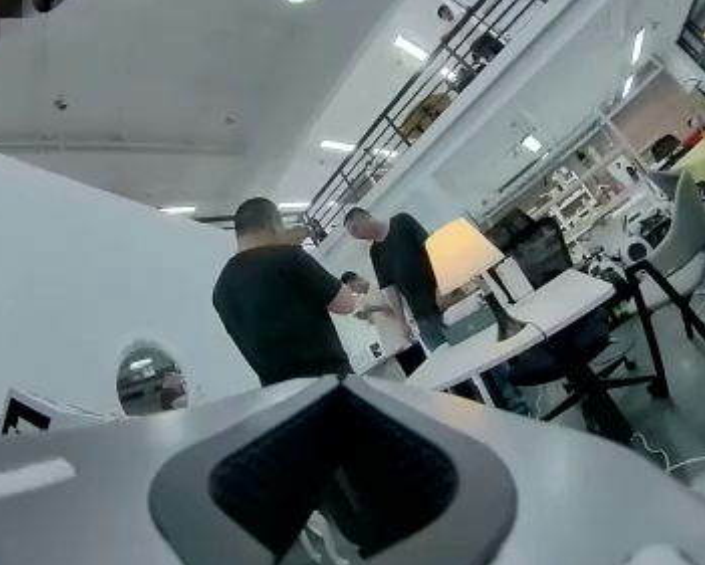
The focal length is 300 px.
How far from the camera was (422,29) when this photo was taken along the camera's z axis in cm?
394.4

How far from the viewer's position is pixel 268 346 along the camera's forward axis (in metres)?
0.988

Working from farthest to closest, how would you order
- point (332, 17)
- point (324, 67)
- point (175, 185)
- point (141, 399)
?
1. point (175, 185)
2. point (324, 67)
3. point (332, 17)
4. point (141, 399)

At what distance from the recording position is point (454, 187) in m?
4.149

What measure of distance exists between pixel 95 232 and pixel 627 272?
3.138 meters

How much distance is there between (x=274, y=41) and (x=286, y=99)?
3.773 ft

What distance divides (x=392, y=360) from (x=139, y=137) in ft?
16.956

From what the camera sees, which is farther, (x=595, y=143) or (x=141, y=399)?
(x=595, y=143)

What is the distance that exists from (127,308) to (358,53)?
4899mm

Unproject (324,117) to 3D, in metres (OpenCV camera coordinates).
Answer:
(-0.531, -3.052, 5.081)

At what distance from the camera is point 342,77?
14.737 feet

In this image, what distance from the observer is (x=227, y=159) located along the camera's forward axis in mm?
5368

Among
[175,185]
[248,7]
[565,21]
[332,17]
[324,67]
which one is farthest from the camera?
[175,185]

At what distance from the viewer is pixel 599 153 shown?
2.522 m

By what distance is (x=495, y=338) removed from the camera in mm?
887

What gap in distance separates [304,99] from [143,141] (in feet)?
9.723

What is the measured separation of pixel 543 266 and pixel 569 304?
3.445ft

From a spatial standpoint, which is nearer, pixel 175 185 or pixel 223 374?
pixel 223 374

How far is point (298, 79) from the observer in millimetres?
4291

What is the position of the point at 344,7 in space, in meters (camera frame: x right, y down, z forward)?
(-0.113, -3.981, 3.317)

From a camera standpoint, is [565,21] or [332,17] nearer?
[565,21]

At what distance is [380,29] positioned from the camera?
385.1 cm

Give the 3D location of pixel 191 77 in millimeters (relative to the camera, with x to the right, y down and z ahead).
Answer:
(-2455, -2997, 3568)
